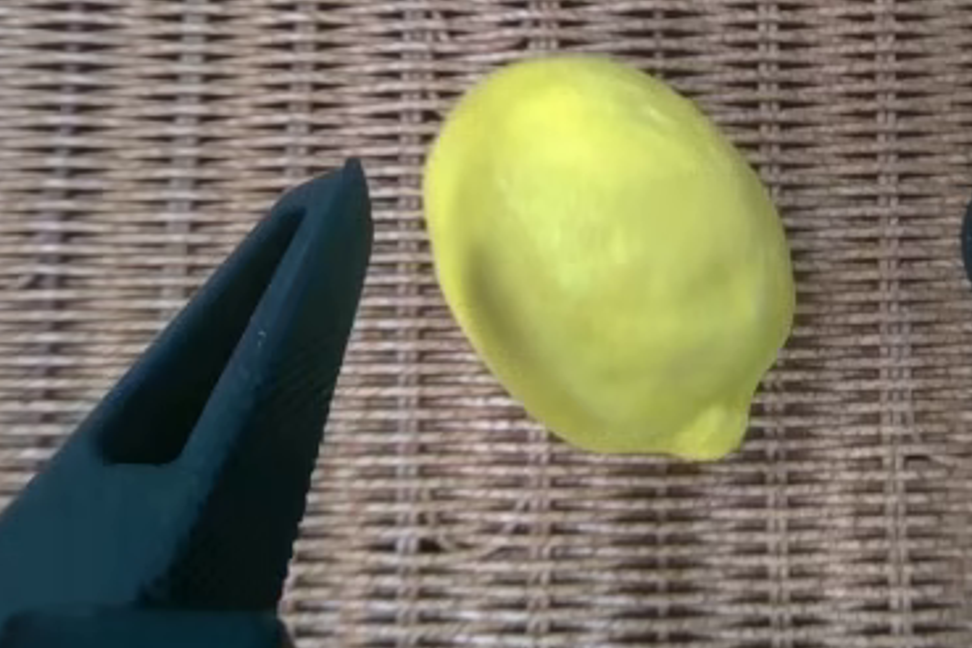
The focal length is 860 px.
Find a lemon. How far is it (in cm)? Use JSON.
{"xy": [612, 254], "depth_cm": 14.3}
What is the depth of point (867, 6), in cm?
21.8
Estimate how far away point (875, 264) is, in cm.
20.9
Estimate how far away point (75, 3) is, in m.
0.212
